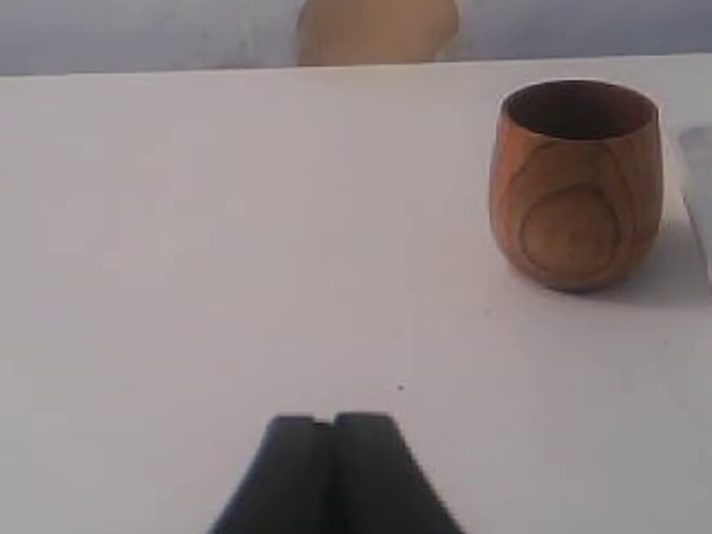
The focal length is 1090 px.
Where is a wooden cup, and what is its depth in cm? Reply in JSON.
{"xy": [575, 172], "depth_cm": 45.1}
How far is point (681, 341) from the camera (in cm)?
44.3
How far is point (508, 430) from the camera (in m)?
0.399
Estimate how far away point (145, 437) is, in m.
0.405
